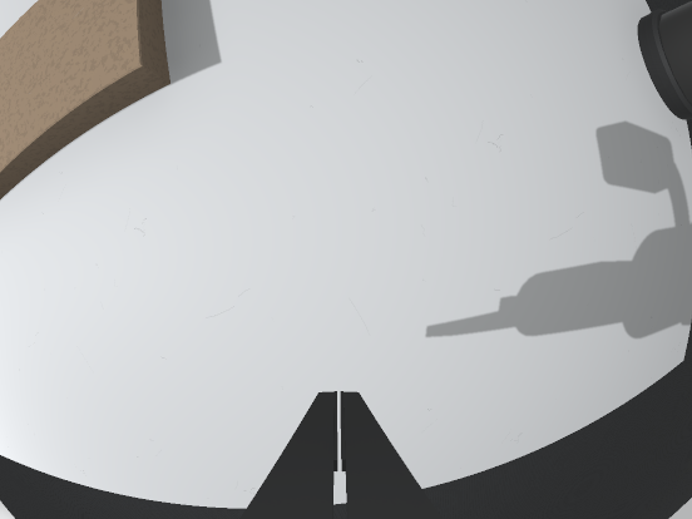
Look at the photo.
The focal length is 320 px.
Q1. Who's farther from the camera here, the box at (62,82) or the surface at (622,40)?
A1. the surface at (622,40)

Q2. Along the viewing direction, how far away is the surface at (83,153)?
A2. 13 centimeters

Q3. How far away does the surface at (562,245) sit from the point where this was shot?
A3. 15 centimeters

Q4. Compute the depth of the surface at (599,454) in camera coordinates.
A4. 102 centimeters

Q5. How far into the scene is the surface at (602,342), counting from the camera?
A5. 16 centimeters

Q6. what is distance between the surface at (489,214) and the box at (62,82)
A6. 23 centimeters

